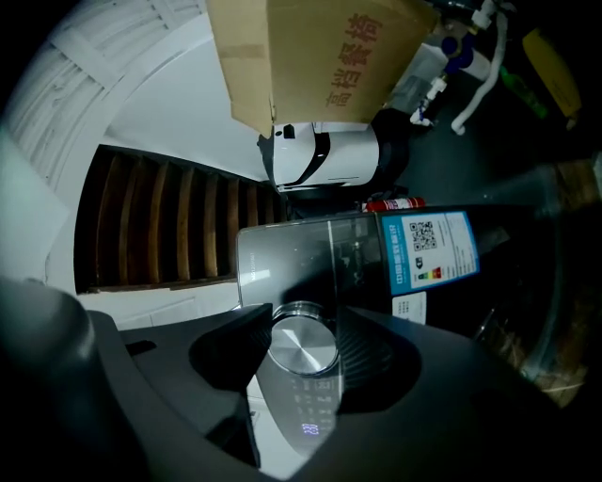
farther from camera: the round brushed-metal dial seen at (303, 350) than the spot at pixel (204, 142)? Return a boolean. false
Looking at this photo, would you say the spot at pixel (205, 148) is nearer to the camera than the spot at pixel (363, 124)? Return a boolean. false
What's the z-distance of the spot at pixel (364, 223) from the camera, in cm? 11.2
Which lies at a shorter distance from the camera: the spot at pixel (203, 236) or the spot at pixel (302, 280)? spot at pixel (302, 280)
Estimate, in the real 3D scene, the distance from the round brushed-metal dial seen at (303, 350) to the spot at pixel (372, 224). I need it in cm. 11.6
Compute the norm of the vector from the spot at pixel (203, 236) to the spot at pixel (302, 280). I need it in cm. 159.8
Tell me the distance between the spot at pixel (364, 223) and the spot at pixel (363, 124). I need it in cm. 93.4
